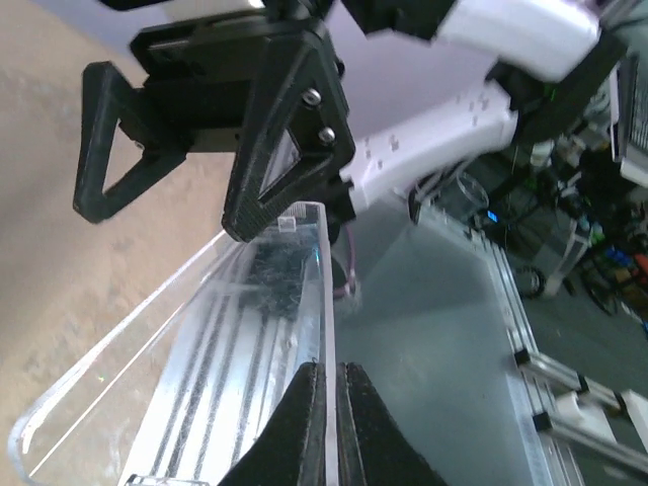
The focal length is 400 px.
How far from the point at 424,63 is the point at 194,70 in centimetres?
57.6

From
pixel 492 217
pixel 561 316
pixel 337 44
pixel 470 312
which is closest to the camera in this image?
pixel 337 44

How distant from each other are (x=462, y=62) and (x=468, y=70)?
2.0cm

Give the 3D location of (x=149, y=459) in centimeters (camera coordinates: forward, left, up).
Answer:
(27.9, 12.5, -15.3)

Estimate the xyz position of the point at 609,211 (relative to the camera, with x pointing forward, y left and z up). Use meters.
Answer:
(1.695, -1.228, 0.144)

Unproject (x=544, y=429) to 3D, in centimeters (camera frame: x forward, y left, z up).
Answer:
(59.7, -33.4, -28.3)

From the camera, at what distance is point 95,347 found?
0.34 metres

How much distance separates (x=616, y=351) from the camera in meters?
3.21

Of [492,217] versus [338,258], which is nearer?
[338,258]

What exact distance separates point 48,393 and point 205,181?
12.27 inches

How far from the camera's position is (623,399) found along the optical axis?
761mm

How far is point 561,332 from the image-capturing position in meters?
2.85

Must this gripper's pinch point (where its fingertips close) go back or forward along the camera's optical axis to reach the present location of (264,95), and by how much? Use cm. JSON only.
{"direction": "forward", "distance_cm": 5.4}

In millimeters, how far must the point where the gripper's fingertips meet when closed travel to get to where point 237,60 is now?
145

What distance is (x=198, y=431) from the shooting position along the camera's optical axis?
30.3 cm

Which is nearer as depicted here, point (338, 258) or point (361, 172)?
point (361, 172)

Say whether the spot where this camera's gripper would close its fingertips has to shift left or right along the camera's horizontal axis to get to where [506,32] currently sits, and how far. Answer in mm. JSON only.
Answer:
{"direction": "right", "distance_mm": 143}

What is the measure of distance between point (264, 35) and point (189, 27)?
0.171ft

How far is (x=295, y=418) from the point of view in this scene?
6.5 cm

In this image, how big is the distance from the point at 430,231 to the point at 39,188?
0.66 meters

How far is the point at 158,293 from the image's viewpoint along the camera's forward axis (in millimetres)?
395

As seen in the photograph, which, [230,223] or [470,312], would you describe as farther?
[470,312]

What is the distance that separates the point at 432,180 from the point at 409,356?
410 millimetres

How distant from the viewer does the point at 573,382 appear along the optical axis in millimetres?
712

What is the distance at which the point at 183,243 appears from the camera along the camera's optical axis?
453mm

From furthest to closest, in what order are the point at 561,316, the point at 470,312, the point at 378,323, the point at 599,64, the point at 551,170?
the point at 561,316, the point at 551,170, the point at 470,312, the point at 378,323, the point at 599,64

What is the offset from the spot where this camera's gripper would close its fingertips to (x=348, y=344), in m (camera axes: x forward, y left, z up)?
(0.408, -0.028, -0.094)
